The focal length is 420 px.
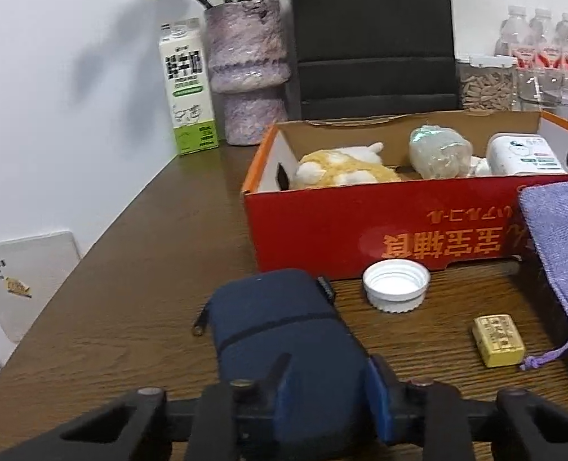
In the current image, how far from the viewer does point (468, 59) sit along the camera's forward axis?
61.2cm

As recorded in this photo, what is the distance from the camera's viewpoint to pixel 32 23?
0.730 meters

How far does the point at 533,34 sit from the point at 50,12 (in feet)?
3.245

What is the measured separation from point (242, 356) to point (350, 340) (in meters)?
0.052

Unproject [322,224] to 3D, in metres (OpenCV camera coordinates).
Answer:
(0.025, -0.004, 0.277)

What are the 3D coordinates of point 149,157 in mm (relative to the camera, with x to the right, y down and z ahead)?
(-286, -156, 853)

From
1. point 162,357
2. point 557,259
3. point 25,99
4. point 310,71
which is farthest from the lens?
point 25,99

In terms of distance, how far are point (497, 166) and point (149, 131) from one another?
691 mm

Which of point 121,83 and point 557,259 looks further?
point 121,83

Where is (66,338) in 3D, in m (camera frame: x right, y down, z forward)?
(-0.171, 0.079, 0.288)

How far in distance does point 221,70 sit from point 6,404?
22.78 inches

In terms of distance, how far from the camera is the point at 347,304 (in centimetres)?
27.5

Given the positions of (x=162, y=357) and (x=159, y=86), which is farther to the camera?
(x=159, y=86)

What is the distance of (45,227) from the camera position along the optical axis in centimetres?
94.9

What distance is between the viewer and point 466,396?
7.38 inches

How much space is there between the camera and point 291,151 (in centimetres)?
49.1

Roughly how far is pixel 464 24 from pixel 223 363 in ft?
2.511

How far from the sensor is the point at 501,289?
0.260 m

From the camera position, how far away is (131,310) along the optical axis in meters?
0.309

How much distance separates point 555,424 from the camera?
7.4 cm

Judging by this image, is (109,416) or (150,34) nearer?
(109,416)

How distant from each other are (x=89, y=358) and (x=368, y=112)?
0.562 m

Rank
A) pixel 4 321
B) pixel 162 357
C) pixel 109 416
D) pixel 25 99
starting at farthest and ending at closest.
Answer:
pixel 4 321 → pixel 25 99 → pixel 162 357 → pixel 109 416
